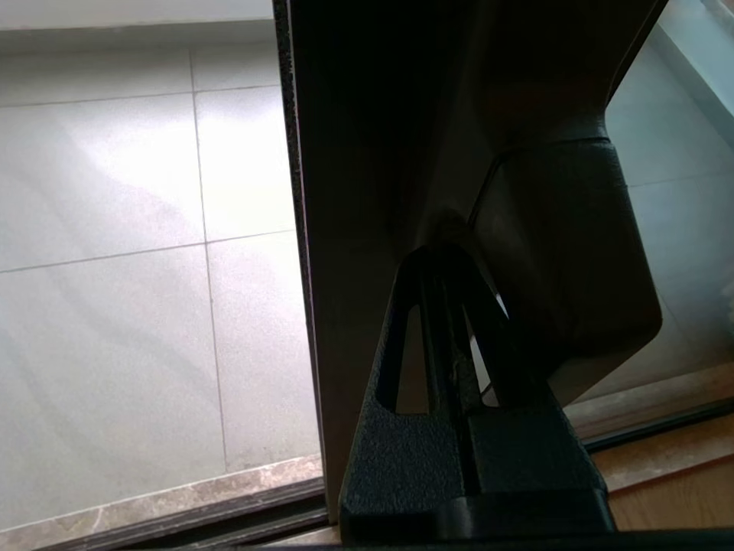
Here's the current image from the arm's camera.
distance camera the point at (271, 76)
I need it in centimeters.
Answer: 183.4 centimeters
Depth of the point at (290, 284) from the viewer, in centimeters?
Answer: 146.8 centimeters
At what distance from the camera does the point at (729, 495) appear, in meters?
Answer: 1.231 meters
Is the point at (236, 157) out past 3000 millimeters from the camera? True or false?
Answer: false
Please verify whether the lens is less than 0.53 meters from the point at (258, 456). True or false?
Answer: false
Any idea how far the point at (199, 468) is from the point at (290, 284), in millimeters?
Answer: 542 millimeters
